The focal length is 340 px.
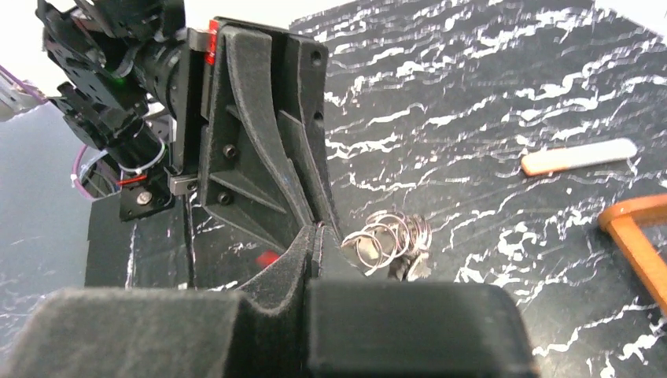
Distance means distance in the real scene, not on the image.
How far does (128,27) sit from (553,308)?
0.385 m

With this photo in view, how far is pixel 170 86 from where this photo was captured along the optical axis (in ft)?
0.674

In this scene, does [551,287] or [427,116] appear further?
[427,116]

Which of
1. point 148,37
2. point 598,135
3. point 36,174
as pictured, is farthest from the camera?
point 36,174

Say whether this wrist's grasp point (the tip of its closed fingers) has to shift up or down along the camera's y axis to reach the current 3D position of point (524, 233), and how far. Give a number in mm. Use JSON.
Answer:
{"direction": "down", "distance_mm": 24}

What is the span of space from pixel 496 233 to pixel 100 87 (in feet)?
1.233

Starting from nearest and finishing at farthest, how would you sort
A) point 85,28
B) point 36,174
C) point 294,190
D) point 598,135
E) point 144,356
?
1. point 144,356
2. point 294,190
3. point 85,28
4. point 598,135
5. point 36,174

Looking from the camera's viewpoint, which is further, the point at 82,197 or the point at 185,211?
the point at 82,197

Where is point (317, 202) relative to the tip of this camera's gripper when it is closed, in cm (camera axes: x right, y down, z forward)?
(-0.1, -1.2, 3.1)

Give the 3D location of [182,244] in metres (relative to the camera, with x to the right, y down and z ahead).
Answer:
(-0.178, 0.061, 0.400)

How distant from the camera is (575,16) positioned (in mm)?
544

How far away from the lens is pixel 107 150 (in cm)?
42.8

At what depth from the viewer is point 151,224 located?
1.394 feet

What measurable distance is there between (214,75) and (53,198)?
46.8 centimetres

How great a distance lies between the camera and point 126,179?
0.460m

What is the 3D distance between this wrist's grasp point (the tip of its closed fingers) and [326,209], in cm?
3.2

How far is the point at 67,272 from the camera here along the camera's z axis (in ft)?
1.305

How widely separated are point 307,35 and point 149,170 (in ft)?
1.217

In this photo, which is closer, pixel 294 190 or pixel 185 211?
pixel 294 190

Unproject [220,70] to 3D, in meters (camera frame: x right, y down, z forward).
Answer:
(-0.053, -0.057, 0.159)

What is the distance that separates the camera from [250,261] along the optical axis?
1.218 feet

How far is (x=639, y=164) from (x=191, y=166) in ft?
1.488

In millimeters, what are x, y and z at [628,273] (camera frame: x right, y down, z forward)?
(268, 74, 307)

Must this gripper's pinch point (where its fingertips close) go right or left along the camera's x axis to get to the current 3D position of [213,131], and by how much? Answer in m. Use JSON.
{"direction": "left", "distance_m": 0.053}

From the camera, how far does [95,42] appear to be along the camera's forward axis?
9.09 inches

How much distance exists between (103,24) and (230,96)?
103 millimetres

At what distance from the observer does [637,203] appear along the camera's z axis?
0.988 ft
